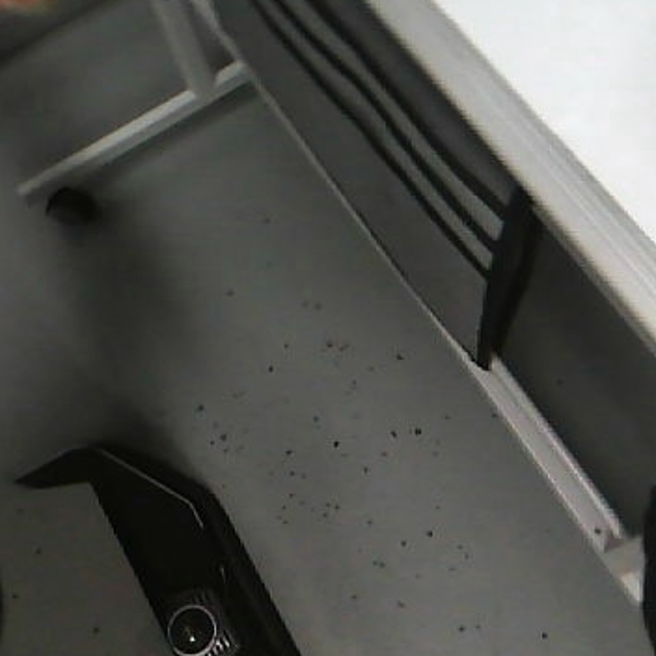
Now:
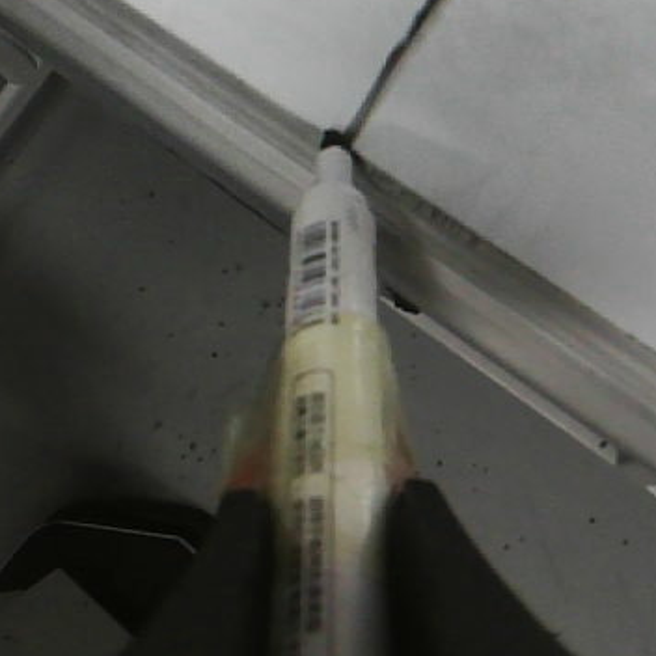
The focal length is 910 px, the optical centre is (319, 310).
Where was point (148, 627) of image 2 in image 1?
on the gripper
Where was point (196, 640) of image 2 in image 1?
on the gripper
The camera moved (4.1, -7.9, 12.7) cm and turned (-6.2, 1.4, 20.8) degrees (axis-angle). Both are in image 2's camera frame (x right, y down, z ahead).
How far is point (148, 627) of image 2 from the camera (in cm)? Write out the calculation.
Same point in image 1: it moves with the camera, so can't triangulate
Estimated depth ~ 8.2 cm
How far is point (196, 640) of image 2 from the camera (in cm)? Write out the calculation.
Same point in image 1: it moves with the camera, so can't triangulate
Estimated depth ~ 8.0 cm
